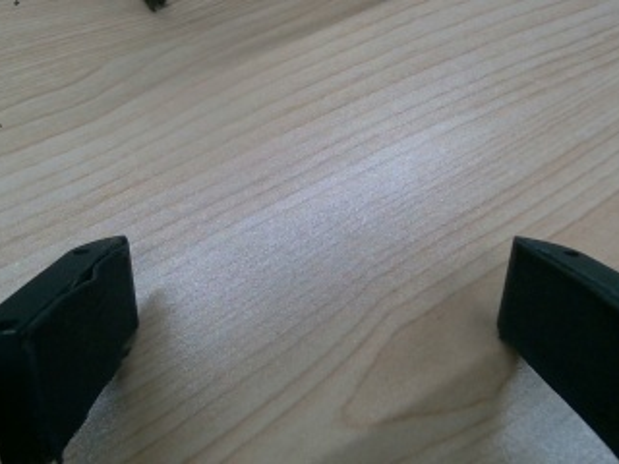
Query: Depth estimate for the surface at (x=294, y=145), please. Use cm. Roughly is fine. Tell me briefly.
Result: Close to 12 cm.
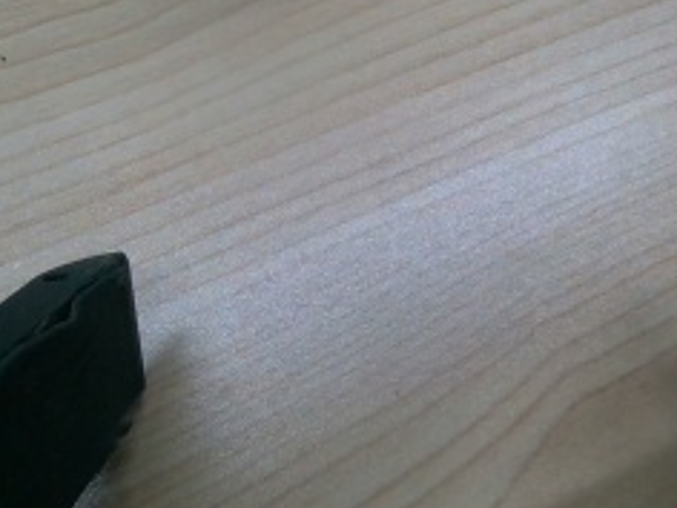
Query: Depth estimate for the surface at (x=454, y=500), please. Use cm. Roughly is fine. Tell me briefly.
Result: Close to 9 cm.
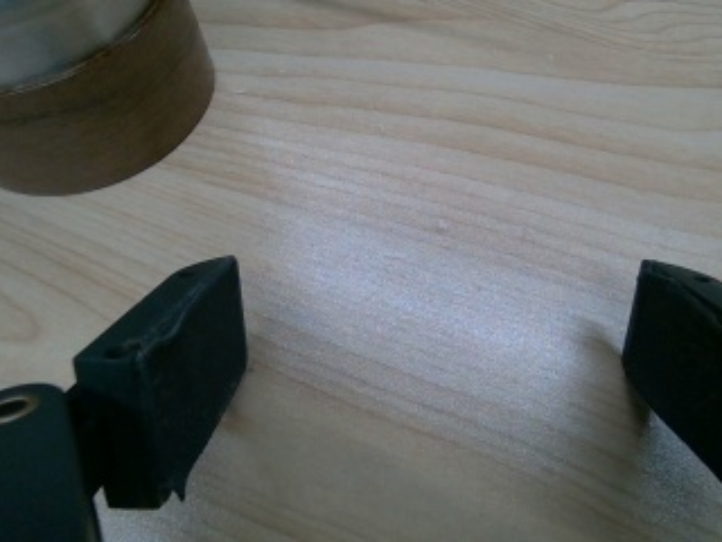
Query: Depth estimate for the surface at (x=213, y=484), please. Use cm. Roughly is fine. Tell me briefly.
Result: Close to 9 cm.
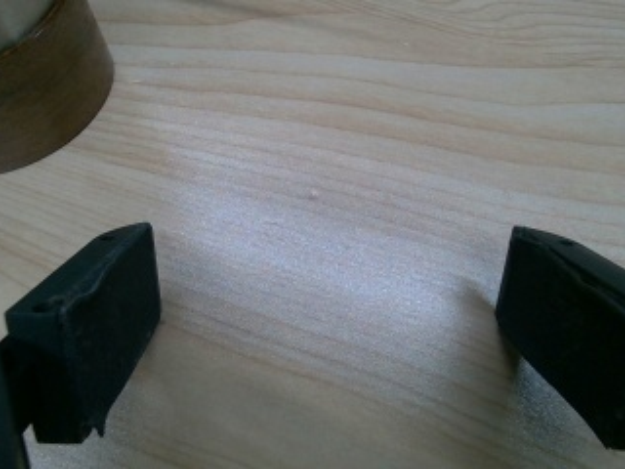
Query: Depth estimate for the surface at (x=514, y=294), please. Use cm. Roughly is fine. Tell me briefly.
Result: Close to 9 cm.
